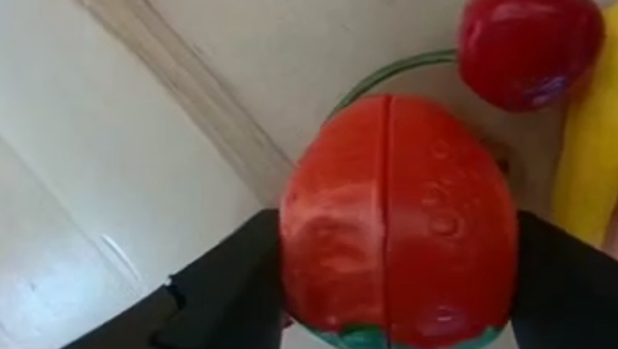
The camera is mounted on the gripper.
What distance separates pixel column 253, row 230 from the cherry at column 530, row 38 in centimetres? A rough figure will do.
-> 5 centimetres
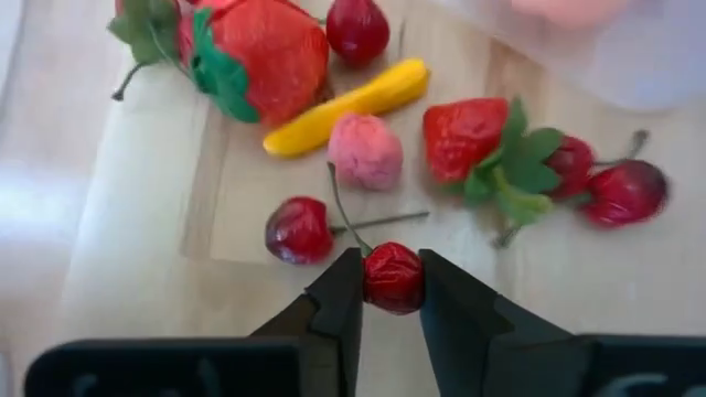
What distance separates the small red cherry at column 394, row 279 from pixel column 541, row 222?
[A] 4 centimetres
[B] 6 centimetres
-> [B]
